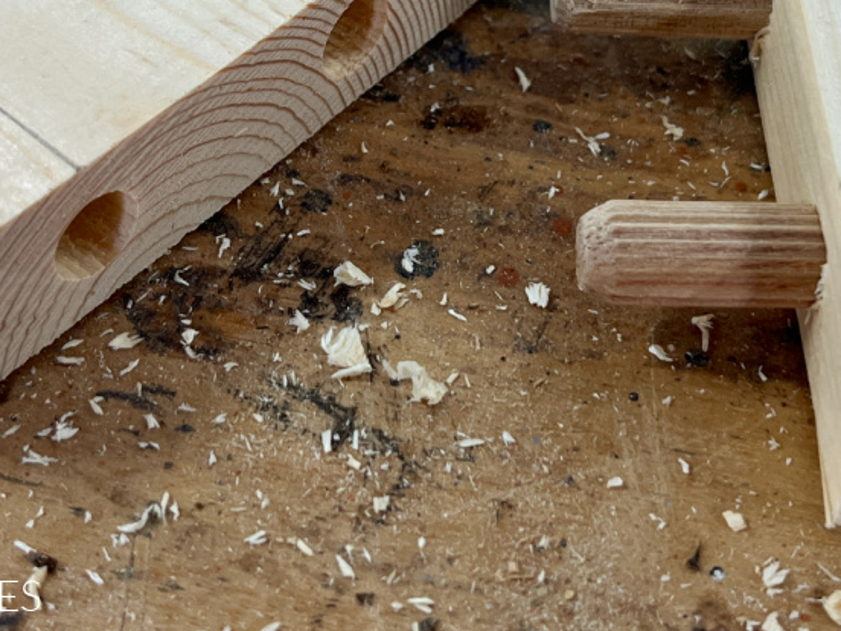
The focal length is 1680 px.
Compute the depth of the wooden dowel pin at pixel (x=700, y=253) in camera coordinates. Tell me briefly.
The z-distance from the camera to the wooden dowel pin at pixel (x=700, y=253) is 0.155 m.
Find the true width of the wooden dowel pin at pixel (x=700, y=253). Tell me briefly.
For the wooden dowel pin at pixel (x=700, y=253), the width is 0.010 m.
